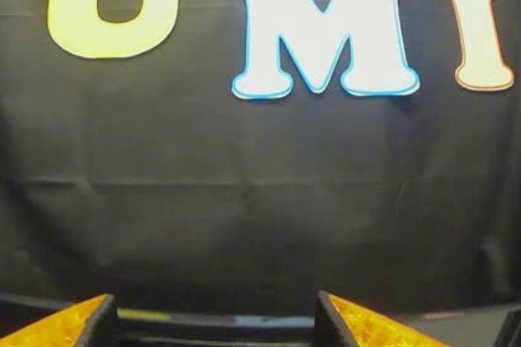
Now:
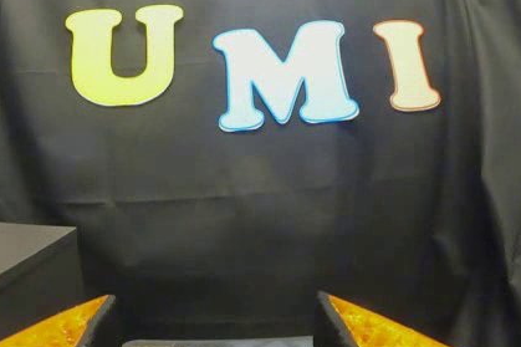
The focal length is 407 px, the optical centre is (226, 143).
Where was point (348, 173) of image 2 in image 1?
[398, 167]
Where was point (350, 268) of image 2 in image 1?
[382, 286]
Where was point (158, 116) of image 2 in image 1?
[153, 73]
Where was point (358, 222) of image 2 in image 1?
[400, 228]
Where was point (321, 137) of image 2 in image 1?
[367, 116]
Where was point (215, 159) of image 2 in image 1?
[225, 135]
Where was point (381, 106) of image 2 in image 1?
[444, 81]
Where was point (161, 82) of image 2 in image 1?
[159, 30]
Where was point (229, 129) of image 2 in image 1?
[245, 96]
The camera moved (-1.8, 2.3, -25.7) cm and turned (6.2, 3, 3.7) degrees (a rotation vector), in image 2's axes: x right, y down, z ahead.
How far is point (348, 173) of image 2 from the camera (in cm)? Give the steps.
Same point in image 1: (398, 167)
Lens distortion: too large to triangulate
Depth: about 101.8 cm
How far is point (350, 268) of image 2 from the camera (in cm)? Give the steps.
Same point in image 1: (382, 286)
Lens distortion: too large to triangulate
Depth: about 100.1 cm
